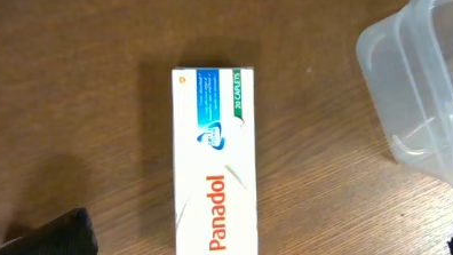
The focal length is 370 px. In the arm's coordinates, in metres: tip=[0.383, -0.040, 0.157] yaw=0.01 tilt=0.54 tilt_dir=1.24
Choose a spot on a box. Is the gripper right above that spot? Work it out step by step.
Box: at (214, 162)
Going straight down, the gripper lands at: (230, 160)
Error right in the image: about -0.010 m
Error up in the image: about -0.002 m
Image right, in the arm's axes = (cos(yaw), sin(yaw)) = (cos(0.01), sin(0.01)) = (1.000, 0.010)
Image up, in the arm's axes = (-sin(yaw), cos(yaw)) = (-0.010, 1.000)
Move = error right * image right + error up * image up = -0.010 * (1.000, 0.010) + (-0.002) * (-0.010, 1.000) = (-0.010, -0.002) m
New position = tip + move = (0.383, -0.040) + (-0.010, -0.002) = (0.373, -0.042) m
Length of the move = sqrt((-0.010)^2 + (-0.002)^2) = 0.010 m
Lined up (within 0.02 m)? 0.010 < 0.02, so yes
